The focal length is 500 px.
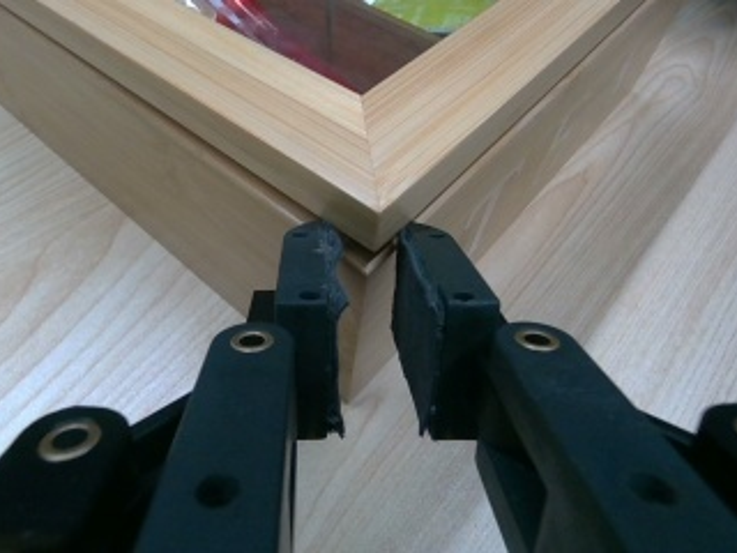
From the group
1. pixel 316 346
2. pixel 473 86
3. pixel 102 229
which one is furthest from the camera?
pixel 102 229

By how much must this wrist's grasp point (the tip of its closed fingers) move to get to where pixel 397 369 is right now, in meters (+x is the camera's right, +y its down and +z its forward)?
(0.008, 0.029, 0.058)

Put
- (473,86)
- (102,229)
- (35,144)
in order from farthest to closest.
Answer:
(35,144) → (102,229) → (473,86)

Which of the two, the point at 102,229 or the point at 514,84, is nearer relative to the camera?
the point at 514,84

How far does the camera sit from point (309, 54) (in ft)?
0.577

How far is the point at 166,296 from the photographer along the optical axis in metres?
0.177

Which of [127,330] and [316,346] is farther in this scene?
[127,330]

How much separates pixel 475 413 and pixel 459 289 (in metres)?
0.022

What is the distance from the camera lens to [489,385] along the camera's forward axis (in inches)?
3.14

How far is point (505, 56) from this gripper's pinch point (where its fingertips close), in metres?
0.059

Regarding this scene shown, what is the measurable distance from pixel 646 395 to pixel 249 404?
0.157m

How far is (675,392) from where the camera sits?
17.4 cm

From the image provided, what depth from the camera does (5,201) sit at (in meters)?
0.196

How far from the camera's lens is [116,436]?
5.7 centimetres

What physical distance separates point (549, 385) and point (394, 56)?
13.2cm

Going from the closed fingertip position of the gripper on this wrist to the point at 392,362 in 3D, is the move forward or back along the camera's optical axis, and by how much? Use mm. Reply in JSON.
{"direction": "forward", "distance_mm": 59}

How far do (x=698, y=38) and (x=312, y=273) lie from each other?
1.089 ft

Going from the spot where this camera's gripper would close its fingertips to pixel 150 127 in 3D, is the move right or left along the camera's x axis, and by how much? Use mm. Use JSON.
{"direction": "left", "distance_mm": 56}

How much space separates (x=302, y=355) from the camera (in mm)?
78

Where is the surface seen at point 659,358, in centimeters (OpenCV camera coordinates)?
(10.1, 2.9, 18.1)

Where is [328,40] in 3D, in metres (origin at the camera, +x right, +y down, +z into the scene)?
(-0.015, -0.083, 0.175)

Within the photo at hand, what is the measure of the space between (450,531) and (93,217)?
173mm

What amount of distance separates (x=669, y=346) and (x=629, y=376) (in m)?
0.021

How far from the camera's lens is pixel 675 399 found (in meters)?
0.173

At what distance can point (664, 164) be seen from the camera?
0.239 metres

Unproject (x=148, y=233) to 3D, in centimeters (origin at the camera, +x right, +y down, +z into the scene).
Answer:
(-8.7, -1.7, 19.2)

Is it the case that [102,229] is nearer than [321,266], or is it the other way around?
[321,266]
